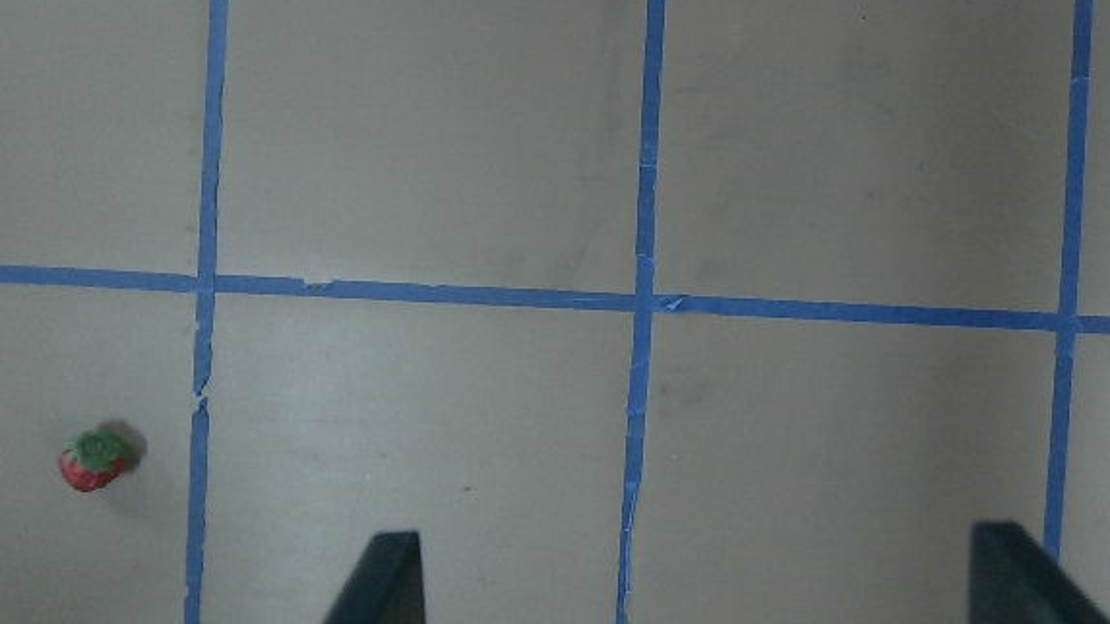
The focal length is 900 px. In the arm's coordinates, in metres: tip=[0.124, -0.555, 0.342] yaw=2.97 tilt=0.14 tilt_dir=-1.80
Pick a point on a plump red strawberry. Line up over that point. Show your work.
Plump red strawberry: pixel (97, 458)
Where the gripper would land: (647, 351)
Offset right in the picture ≈ -0.296 m
Offset up in the picture ≈ -0.049 m
Picture right, in the arm's axes = (cos(yaw), sin(yaw)) = (cos(2.97), sin(2.97)) = (-0.985, 0.171)
Picture up, in the arm's axes = (-sin(yaw), cos(yaw)) = (-0.171, -0.985)
Move = offset right · picture right + offset up · picture up = -0.296 · (-0.985, 0.171) + (-0.049) · (-0.171, -0.985) = (0.300, -0.002) m
Target = tip + move = (0.124, -0.555) + (0.300, -0.002) = (0.424, -0.557) m
Distance to move = √(0.300² + (-0.002)²) = 0.300 m
Lined up to begin with (within 0.02 m)? 0.300 ≥ 0.02, so no
